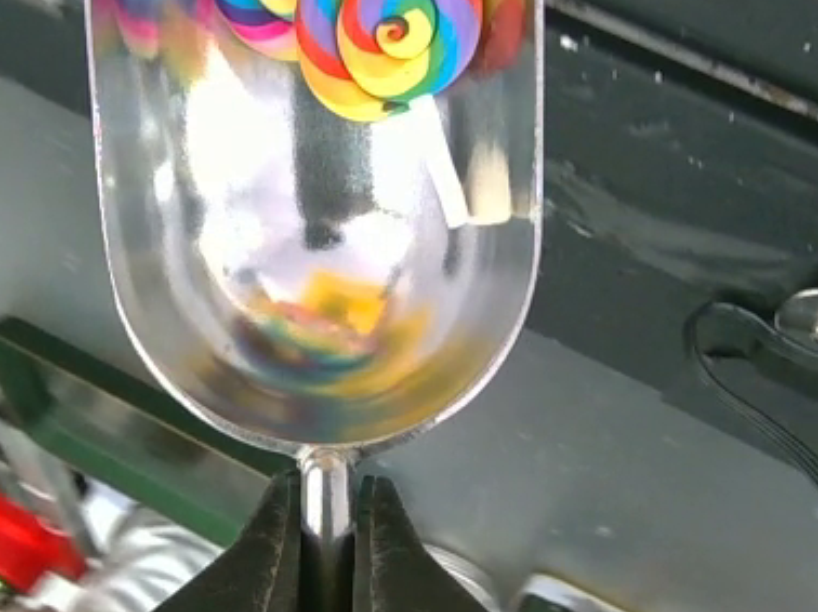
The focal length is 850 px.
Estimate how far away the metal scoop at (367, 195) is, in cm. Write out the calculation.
Real size ≈ 5.9 cm
Edges: (100, 195), (539, 195)
Size in pixels = 539 - 100 = 439 px
Depth = focal length · real size / size in pixels = 850 · 5.9 / 439 = 11.4 cm
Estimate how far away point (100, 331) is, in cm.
52.8
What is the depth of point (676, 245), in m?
0.271
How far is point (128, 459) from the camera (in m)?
0.688
